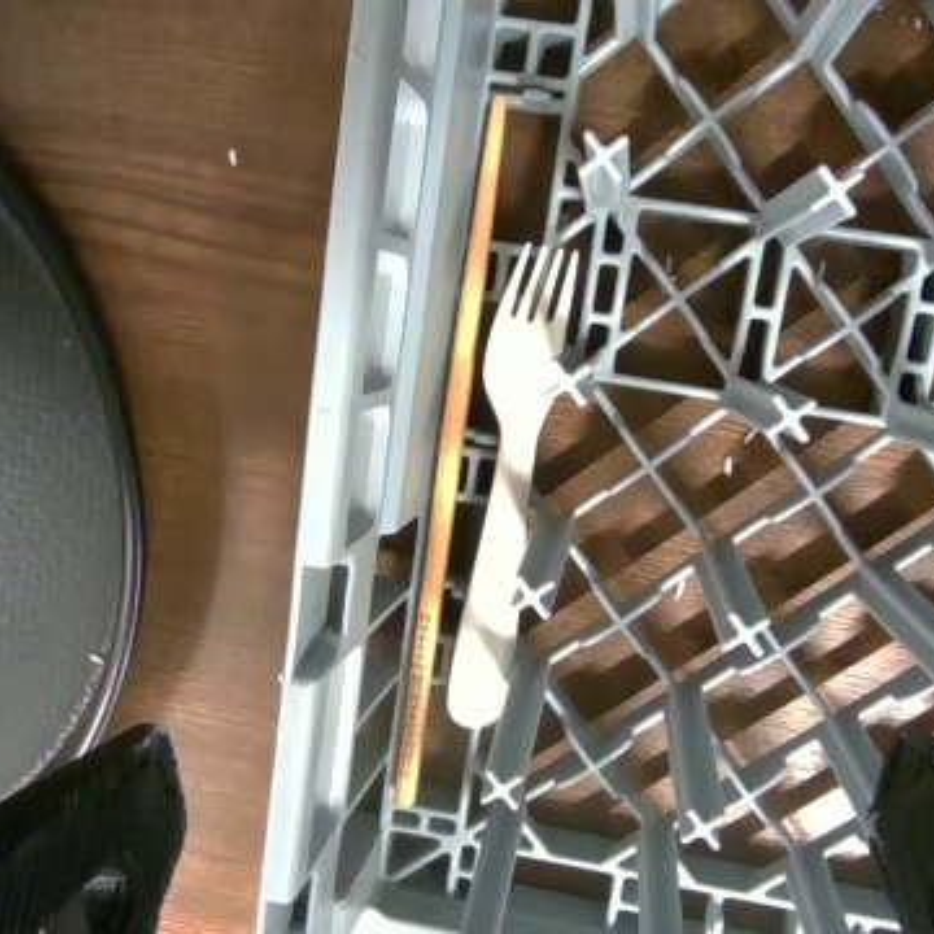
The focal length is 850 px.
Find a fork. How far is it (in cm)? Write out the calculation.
Pixel: (522, 372)
Opposite edges: (472, 728), (539, 250)
Size in the image = √((539 - 472)² + (728 - 250)²) = 483 px
Actual size ≈ 15.8 cm
Depth = focal length × actual size / size in the image = 850 × 15.8 / 483 = 27.8 cm
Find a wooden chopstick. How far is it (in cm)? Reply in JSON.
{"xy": [460, 390], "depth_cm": 27.2}
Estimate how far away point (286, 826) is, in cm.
22.1
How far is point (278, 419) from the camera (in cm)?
30.6
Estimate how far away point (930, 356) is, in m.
0.262
